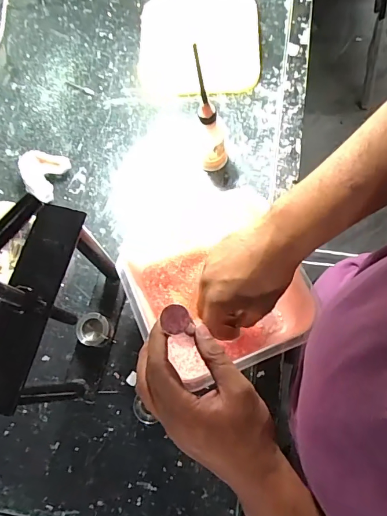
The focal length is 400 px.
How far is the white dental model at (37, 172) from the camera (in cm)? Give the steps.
Opposite edges: (17, 166), (71, 166)
Actual size ≈ 7.2 cm
Apparent size = 71 − 17 = 54 px
Depth = focal length × actual size ÷ apparent size = 400 × 7.2 ÷ 54 = 53.3 cm
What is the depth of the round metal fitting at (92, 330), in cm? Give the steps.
Opposite edges: (75, 330), (113, 330)
Actual size ≈ 4.5 cm
Apparent size = 113 − 75 = 38 px
Depth = focal length × actual size ÷ apparent size = 400 × 4.5 ÷ 38 = 47.4 cm
